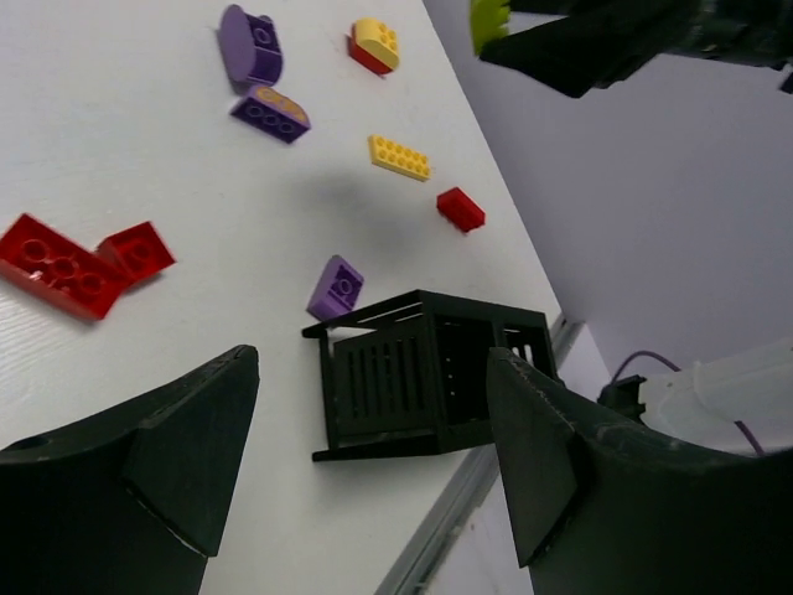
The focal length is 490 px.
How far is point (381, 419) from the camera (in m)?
0.35
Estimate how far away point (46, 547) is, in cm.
6.2
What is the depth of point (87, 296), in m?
0.28
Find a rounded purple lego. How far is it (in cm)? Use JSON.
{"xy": [254, 44], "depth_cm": 40.3}
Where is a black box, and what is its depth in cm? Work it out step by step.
Pixel: (421, 372)
Edges: (424, 292), (437, 454)
Size in the image = √((437 − 424)² + (454 − 292)²) = 163 px
Actual size ≈ 10.5 cm
Depth = focal length × actual size ÷ size in the image = 490 × 10.5 ÷ 163 = 31.6 cm
